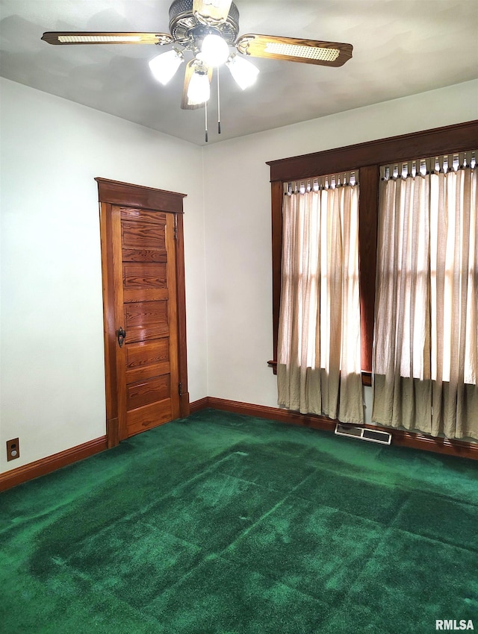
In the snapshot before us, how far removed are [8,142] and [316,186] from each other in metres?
2.45

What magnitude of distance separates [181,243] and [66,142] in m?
1.43

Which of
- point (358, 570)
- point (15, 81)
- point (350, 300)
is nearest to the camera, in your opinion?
point (358, 570)

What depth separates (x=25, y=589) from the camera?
1.96 metres

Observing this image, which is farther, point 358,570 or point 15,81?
point 15,81

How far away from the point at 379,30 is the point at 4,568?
11.5 feet

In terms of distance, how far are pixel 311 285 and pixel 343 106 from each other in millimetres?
1522

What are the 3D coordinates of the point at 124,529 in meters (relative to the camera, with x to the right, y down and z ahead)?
(-0.66, 1.22, 2.42)

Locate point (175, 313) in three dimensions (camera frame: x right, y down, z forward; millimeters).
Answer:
(-653, -34, 4285)

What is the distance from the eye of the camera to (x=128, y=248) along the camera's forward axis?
3.77 m

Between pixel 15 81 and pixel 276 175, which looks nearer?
pixel 15 81

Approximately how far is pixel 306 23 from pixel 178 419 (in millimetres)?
3485

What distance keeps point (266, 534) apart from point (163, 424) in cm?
203

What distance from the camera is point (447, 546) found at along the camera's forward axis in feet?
7.27

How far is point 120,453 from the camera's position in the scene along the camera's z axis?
3488mm

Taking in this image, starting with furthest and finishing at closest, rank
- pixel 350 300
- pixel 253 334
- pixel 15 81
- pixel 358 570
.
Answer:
pixel 253 334 > pixel 350 300 > pixel 15 81 > pixel 358 570

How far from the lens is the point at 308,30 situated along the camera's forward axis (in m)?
2.32

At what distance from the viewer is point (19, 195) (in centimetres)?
296

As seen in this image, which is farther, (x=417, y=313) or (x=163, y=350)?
(x=163, y=350)

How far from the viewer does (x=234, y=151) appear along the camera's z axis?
4.33 metres

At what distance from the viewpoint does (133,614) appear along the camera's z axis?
1796mm

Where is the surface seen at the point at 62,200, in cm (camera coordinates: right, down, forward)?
(-137, -91, 325)

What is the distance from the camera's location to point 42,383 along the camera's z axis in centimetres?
314
